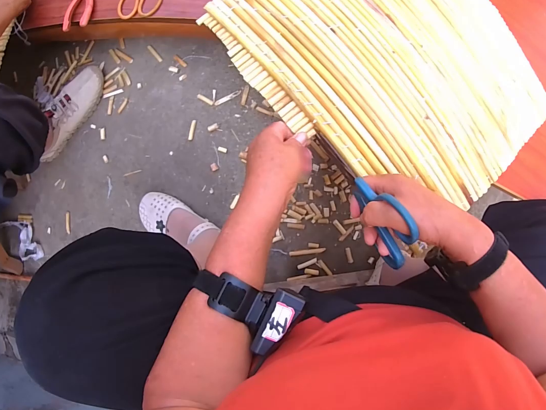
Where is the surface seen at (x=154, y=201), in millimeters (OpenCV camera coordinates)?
(-231, -10, 581)

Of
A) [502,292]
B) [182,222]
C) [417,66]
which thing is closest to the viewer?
[502,292]

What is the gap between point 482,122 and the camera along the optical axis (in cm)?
36.1

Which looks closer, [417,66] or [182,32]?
[417,66]

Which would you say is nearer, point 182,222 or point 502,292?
point 502,292

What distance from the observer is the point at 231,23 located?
34.3 centimetres

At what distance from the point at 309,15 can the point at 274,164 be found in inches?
8.21

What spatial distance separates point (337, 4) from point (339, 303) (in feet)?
1.216

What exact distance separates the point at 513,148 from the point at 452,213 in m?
0.250

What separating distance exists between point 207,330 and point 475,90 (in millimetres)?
456

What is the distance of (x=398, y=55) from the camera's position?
0.347m

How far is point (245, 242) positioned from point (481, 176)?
0.333 meters

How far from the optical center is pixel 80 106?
0.537 m

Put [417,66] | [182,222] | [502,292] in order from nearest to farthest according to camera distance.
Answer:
1. [502,292]
2. [417,66]
3. [182,222]

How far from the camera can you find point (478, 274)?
0.248m

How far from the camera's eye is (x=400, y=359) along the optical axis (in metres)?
0.200

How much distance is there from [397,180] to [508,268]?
0.145 m

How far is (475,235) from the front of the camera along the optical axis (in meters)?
0.246

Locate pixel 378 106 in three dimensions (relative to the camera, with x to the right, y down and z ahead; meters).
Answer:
(0.127, -0.123, 0.355)

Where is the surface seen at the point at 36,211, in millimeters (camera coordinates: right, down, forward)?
(-568, 3, 588)

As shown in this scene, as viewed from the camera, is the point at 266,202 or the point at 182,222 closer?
the point at 266,202

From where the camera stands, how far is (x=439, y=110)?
35.6cm

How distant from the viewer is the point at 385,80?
13.87 inches
